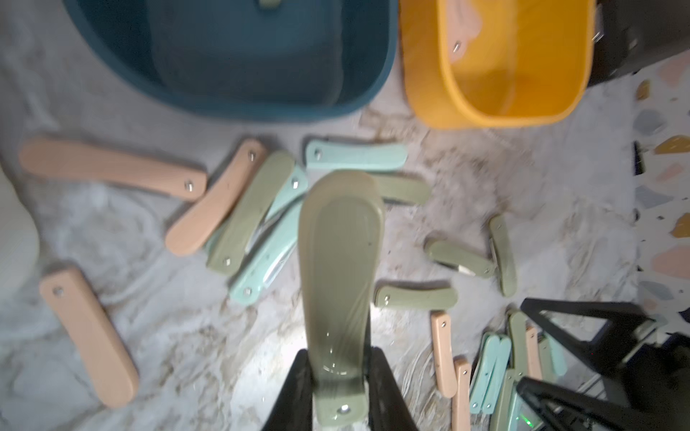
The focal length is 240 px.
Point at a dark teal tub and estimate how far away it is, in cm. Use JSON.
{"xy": [298, 61], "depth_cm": 19.1}
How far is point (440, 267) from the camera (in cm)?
26.7
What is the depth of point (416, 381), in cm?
27.4
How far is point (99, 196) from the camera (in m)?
0.16
